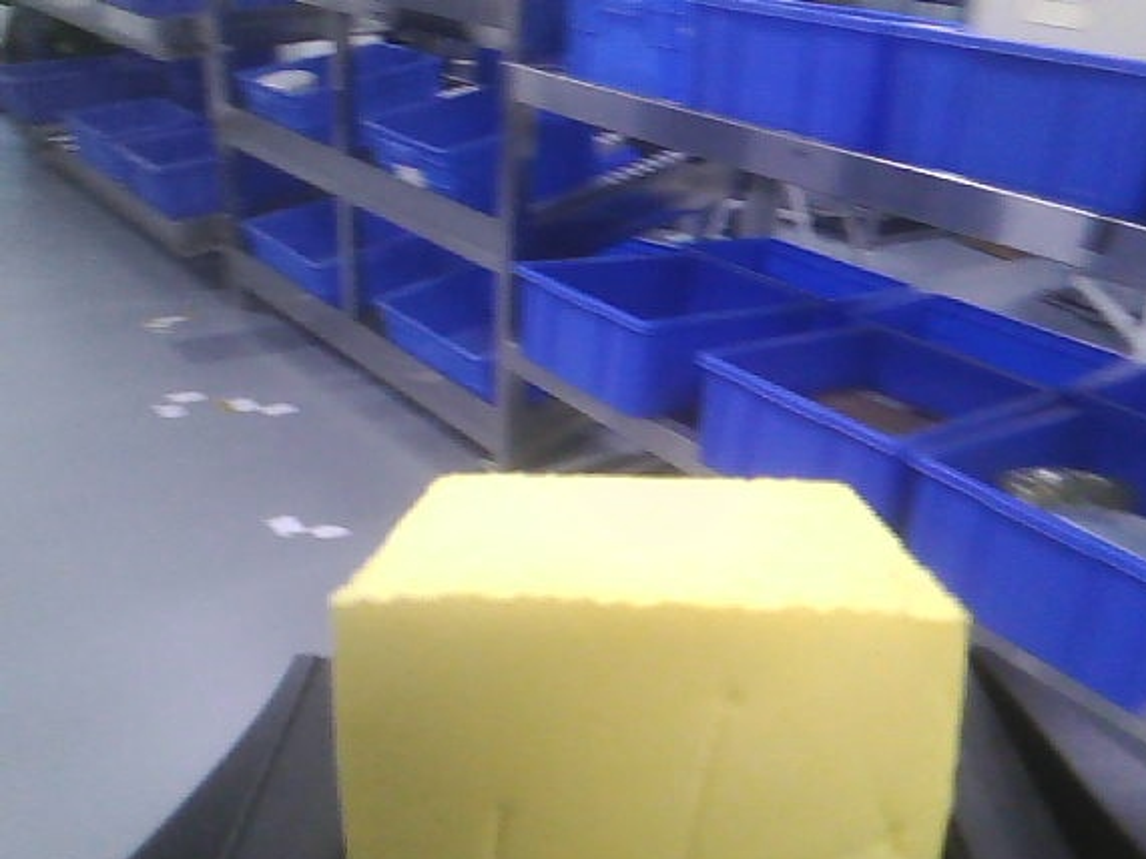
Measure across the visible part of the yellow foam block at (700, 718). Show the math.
True size ≈ 5.3 cm
Edge pixels: (336, 718), (960, 718)
Size in the image = 960 − 336 = 624 px
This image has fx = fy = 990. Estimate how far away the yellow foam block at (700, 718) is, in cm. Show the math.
Depth = focal length × true size / size in the image = 990 × 5.3 / 624 = 8.4 cm
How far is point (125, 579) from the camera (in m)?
1.710
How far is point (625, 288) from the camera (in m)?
1.854
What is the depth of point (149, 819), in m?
1.309
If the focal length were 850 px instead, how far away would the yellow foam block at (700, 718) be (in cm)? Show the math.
Depth = focal length × true size / size in the image = 850 × 5.3 / 624 = 7.2 cm
